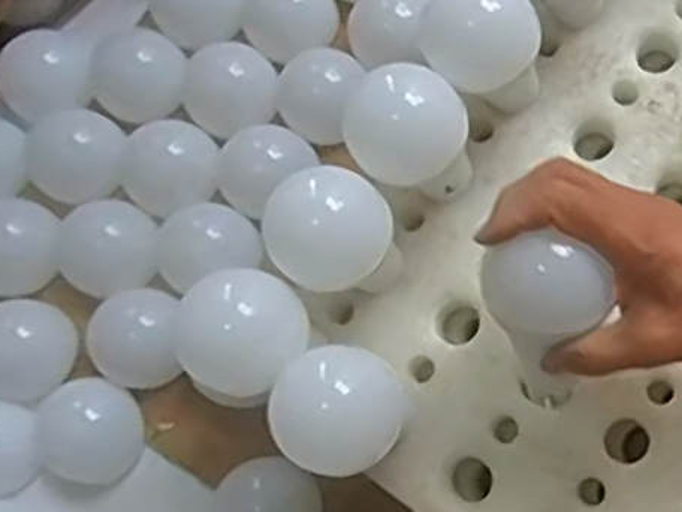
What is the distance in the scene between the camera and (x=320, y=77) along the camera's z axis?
680mm

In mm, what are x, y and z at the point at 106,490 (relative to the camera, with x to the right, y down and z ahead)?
(-143, 154, 666)

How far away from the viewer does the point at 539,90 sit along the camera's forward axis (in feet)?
1.902

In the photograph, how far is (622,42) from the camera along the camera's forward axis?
57.6cm

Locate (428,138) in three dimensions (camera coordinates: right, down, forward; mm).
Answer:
(50, -63, 518)

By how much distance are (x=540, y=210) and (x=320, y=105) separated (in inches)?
11.79

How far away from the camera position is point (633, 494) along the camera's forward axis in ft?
1.666

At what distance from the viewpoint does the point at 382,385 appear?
495 mm

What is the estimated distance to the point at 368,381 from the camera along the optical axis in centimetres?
49.2

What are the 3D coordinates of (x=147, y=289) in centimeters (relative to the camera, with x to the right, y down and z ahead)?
(-11.9, 2.4, 67.7)

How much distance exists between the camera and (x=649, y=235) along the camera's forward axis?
0.400 metres

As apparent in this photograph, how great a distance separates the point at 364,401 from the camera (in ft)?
1.600

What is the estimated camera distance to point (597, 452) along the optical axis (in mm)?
520

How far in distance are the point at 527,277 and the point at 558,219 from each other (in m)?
0.036
